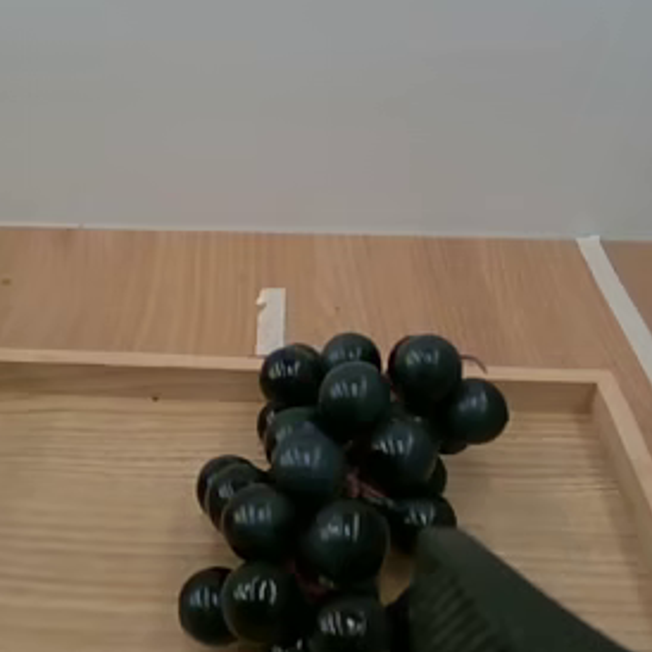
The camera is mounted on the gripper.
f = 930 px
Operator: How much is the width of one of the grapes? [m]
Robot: 0.019 m
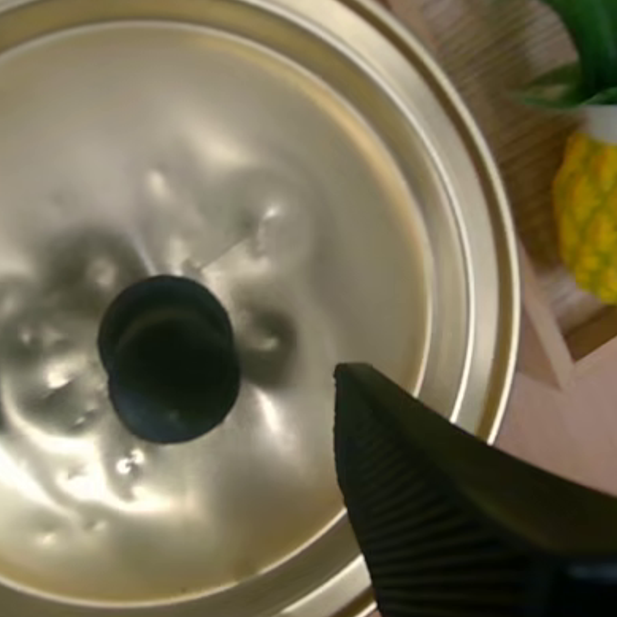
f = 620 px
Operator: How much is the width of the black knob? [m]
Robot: 0.023 m
